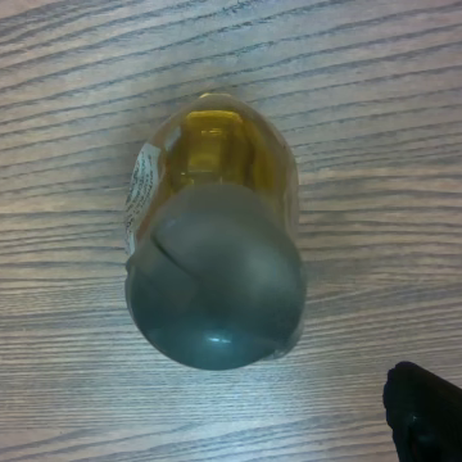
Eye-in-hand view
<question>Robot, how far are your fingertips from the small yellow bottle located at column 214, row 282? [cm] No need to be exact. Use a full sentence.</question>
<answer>The distance separating the small yellow bottle located at column 214, row 282 from the fingertips is 4cm.</answer>
